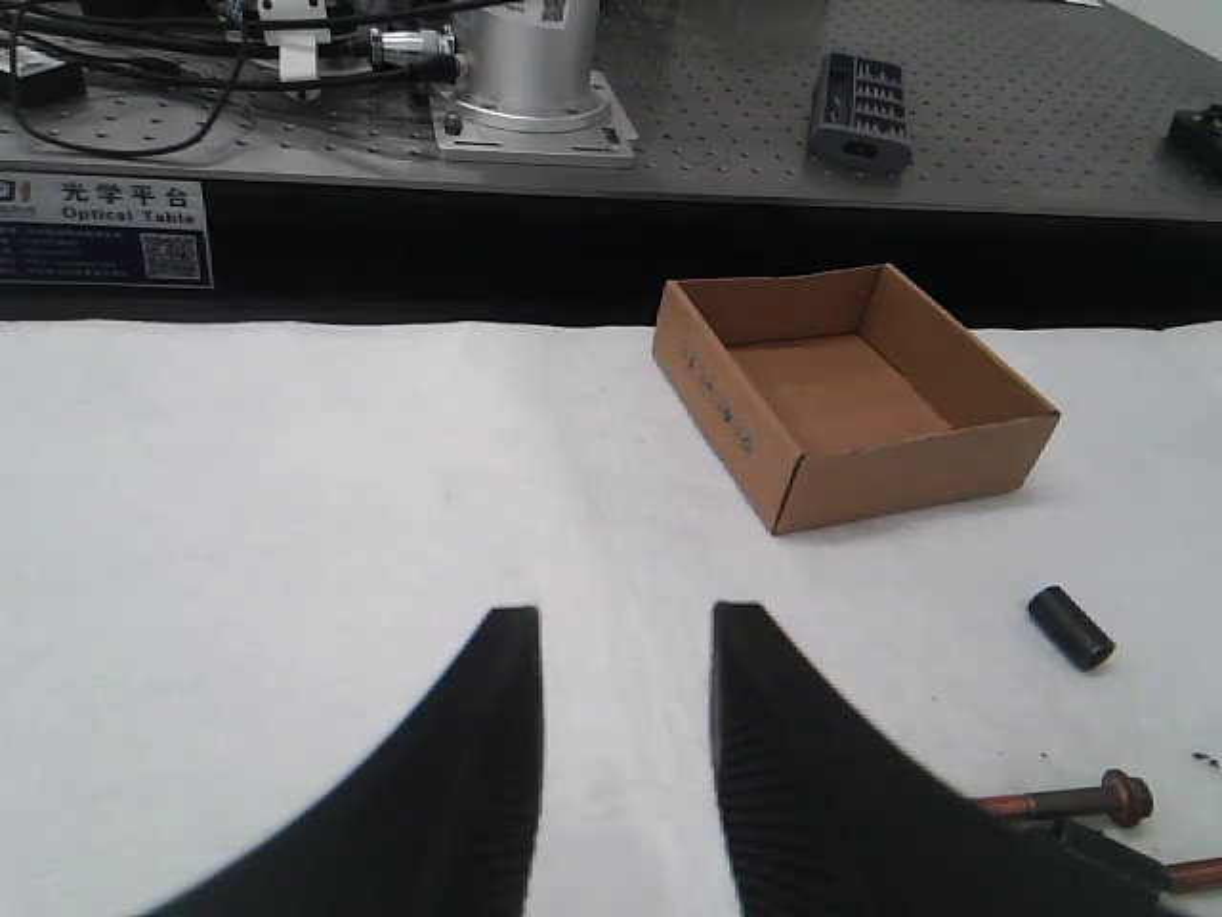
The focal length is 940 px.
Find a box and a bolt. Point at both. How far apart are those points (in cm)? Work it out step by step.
Box: at (837, 390), depth ≈ 53.8 cm
Bolt: at (1121, 797), depth ≈ 34.2 cm
Difference in the image plane ≈ 16.2 cm
Depth difference = 53.8 - 34.2 = 19.6 cm
Distance = √(difference in the image plane² + depth difference²) = √(16.2² + 19.6²) = 25.4 cm
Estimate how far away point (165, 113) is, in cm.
57.0
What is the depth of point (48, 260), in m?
0.547
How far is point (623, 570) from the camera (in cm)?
41.2
